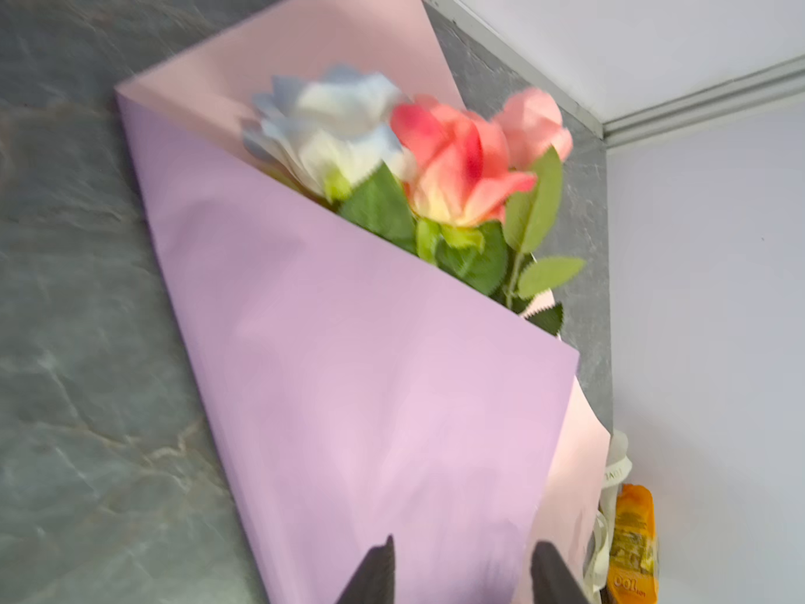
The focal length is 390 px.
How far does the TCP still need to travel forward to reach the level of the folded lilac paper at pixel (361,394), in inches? About 3.6 inches.
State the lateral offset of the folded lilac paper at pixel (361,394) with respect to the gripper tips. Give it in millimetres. Close to 41 millimetres left.
